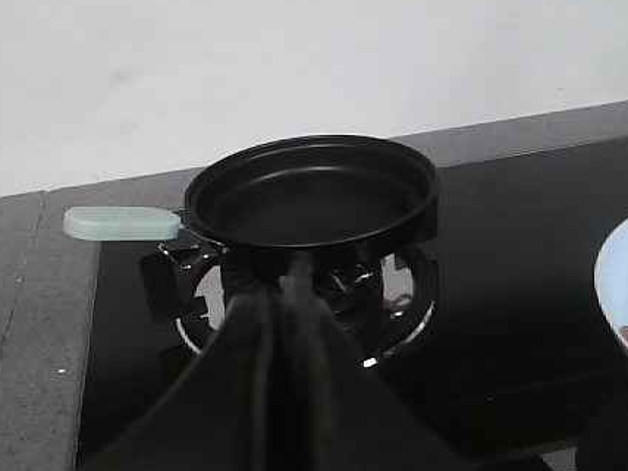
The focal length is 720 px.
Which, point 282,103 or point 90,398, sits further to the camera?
point 282,103

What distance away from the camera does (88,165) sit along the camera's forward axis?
707mm

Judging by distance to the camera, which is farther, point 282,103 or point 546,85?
point 546,85

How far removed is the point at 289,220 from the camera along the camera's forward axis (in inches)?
19.54

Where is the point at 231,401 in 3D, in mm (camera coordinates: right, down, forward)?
(-10, 19, 85)

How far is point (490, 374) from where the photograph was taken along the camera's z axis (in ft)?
1.411

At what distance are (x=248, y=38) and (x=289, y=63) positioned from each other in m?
0.048

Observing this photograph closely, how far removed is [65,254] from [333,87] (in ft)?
1.013

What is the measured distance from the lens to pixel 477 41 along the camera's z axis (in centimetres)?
73.3

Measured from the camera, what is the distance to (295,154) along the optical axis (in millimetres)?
537

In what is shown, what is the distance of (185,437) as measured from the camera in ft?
0.246

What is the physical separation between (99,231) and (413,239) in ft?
0.612

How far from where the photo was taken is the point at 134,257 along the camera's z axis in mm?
580

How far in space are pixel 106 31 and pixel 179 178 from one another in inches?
6.17

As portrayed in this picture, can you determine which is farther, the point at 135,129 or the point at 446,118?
the point at 446,118

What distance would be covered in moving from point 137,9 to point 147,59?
47 millimetres

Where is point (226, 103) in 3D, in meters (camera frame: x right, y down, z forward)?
(-0.087, -0.131, 0.707)

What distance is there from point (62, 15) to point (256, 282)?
1.125 feet

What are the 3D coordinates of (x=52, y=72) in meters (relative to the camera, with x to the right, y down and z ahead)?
(-0.244, -0.151, 0.654)

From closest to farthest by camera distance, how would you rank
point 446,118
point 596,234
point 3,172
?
point 596,234 → point 3,172 → point 446,118

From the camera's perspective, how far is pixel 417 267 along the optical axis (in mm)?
510

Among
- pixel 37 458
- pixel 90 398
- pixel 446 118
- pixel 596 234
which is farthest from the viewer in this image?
pixel 446 118

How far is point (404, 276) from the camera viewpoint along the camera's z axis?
508mm
